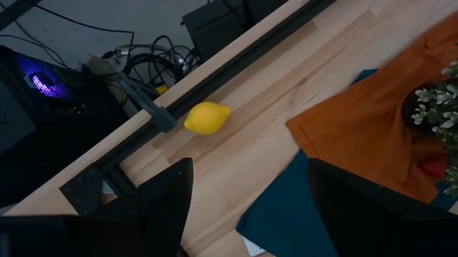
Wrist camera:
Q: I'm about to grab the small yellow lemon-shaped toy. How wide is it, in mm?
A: I'd put it at 45 millimetres.
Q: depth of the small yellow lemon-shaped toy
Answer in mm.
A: Estimated at 299 millimetres.
